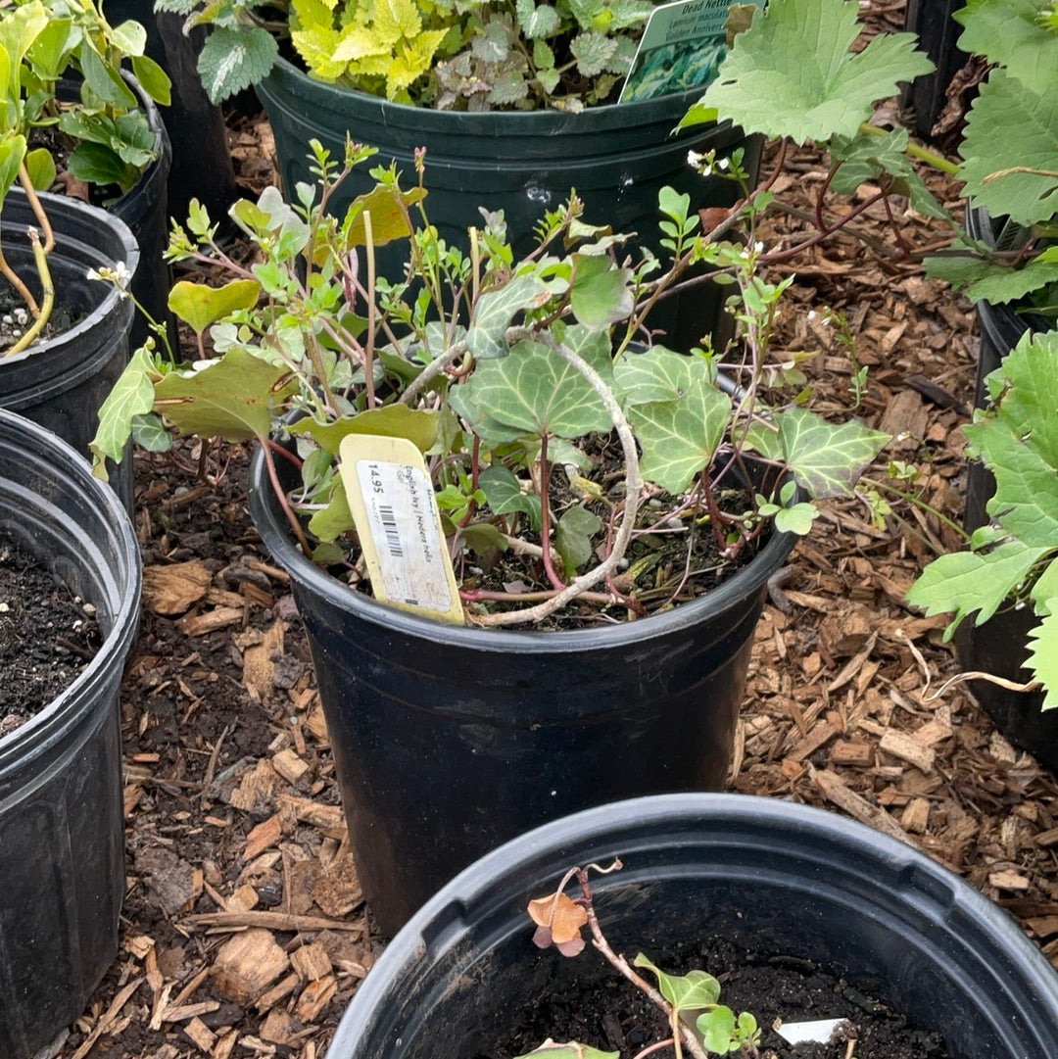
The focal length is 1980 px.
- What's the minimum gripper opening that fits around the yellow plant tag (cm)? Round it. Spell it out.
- four centimetres
